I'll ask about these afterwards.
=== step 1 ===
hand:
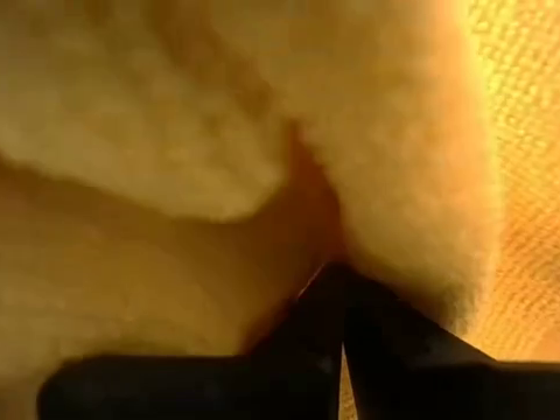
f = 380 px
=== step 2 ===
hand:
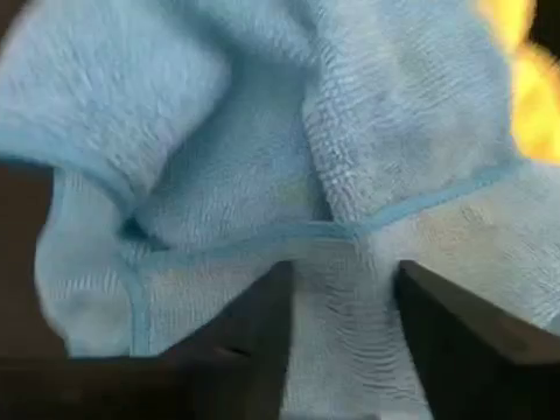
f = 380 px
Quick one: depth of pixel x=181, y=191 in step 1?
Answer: 102 millimeters
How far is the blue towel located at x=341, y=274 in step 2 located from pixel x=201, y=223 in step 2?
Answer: 44 millimeters
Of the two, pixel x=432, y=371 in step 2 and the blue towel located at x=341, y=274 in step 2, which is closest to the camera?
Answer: Pixel x=432, y=371 in step 2
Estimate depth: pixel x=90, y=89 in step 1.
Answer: 94 millimeters
